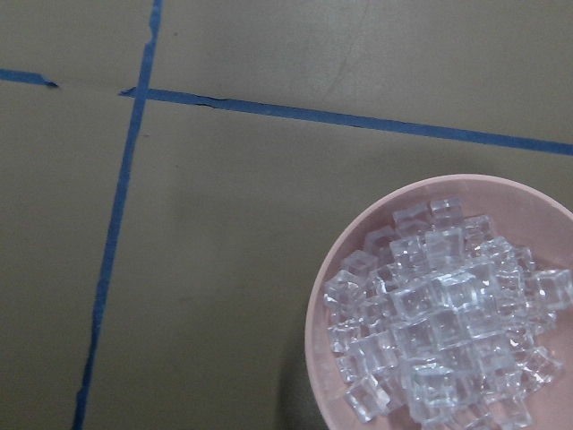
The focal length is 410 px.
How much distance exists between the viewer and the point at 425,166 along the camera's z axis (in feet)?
1.19

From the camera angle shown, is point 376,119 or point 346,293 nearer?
point 346,293

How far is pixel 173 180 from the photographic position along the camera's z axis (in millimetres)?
357

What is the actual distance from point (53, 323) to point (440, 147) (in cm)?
36.2

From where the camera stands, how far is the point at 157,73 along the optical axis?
0.37 meters

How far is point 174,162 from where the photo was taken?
0.36 metres

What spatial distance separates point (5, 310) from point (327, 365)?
0.27 meters

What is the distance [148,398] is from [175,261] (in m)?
0.11

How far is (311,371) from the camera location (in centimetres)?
24.7

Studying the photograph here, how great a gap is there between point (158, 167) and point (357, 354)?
0.733ft

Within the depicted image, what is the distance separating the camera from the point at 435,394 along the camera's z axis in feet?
0.95

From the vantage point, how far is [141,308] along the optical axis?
0.35 meters

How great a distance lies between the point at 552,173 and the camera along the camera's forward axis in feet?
1.19

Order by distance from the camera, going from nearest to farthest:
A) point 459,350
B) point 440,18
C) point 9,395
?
point 459,350 < point 9,395 < point 440,18

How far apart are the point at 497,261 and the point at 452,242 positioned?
0.04m

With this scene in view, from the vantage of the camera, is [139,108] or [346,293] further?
[139,108]

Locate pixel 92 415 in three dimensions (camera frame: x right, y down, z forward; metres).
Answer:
(-0.159, 0.164, 0.337)

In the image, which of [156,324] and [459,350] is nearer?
[459,350]

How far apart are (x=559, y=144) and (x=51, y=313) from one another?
1.513 feet

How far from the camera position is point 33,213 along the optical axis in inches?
13.89

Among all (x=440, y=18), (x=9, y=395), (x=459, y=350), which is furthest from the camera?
(x=440, y=18)

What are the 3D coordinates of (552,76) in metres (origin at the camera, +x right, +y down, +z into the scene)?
(0.239, -0.123, 0.371)

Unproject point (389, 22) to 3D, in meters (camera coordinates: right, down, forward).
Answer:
(0.093, -0.173, 0.375)
